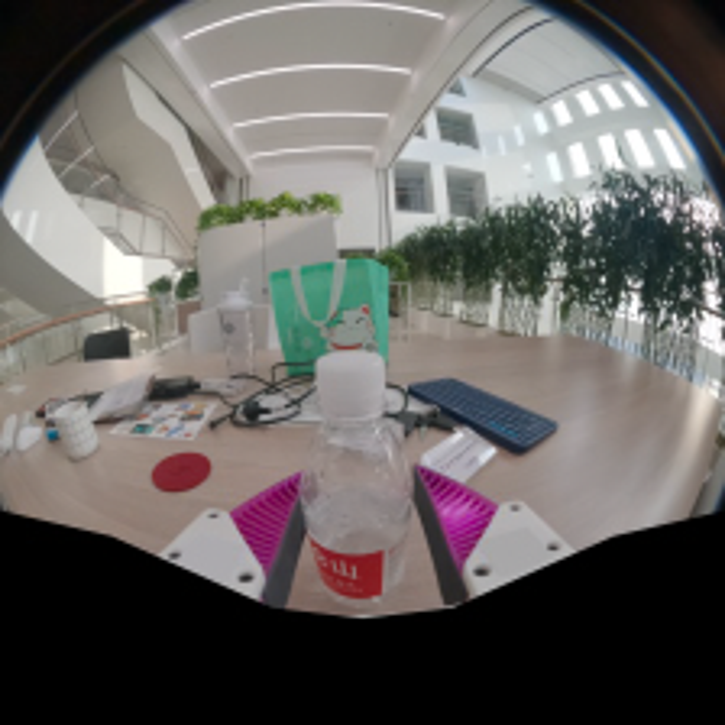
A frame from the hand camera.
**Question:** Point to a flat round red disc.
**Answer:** <186, 474>

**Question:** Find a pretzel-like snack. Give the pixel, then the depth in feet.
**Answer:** Pretzel-like snack not visible.

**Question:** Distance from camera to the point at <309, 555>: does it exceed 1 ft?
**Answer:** No.

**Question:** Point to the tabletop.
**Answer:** <584, 390>

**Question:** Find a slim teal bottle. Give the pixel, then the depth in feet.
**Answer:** No slim teal bottle visible.

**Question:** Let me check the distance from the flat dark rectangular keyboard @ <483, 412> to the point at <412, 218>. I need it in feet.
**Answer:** 21.9 ft.

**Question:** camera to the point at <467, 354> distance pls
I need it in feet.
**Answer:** 2.7 ft.

